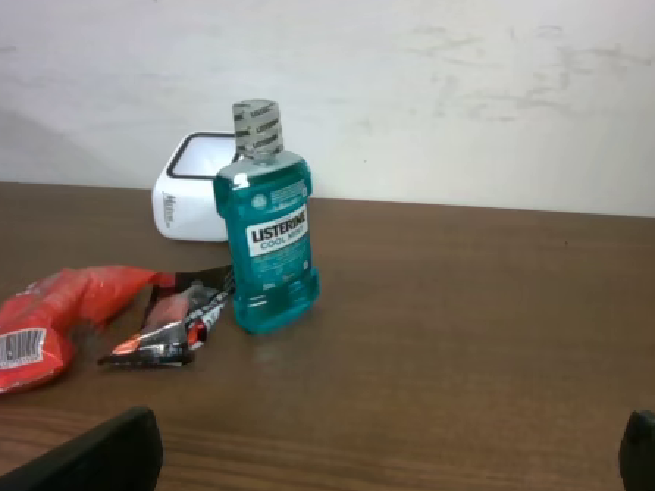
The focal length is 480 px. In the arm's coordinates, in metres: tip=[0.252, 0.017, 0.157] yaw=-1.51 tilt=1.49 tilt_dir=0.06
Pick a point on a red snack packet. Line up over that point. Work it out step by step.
Red snack packet: at (18, 353)
Going straight down, the gripper lands: below the picture
Error right in the picture ≈ -0.228 m
Error up in the picture ≈ 0.158 m
Picture right, in the arm's axes = (cos(yaw), sin(yaw)) = (cos(-1.51), sin(-1.51)) = (0.061, -0.998)
Picture up, in the arm's axes = (-sin(yaw), cos(yaw)) = (0.998, 0.061)
Move = error right * picture right + error up * picture up = -0.228 * (0.061, -0.998) + 0.158 * (0.998, 0.061) = (0.144, 0.237) m
Target = tip + move = (0.252, 0.017) + (0.144, 0.237) = (0.396, 0.254) m
Length of the move = sqrt(0.144^2 + 0.237^2) = 0.277 m
Lined up to begin with (within 0.02 m)? 0.277 >= 0.02, so no
